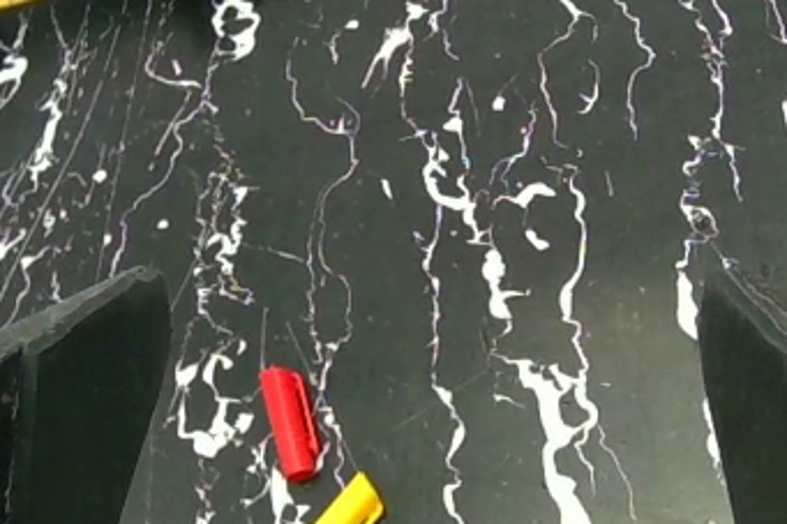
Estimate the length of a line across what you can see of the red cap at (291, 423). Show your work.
Actual size ≈ 4.2 cm
Endpoints: (278, 368), (306, 480)
Apparent size = √((306 − 278)² + (480 − 368)²) = 115 px
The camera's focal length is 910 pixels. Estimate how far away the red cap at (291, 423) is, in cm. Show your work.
Distance from the camera = focal length × actual size / apparent size = 910 × 4.2 / 115 = 33.2 cm
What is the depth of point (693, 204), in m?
0.341
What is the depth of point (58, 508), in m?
0.106
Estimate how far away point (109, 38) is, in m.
0.463
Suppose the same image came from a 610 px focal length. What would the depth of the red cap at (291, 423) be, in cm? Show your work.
Distance from the camera = focal length × actual size / apparent size = 610 × 4.2 / 115 = 22.3 cm
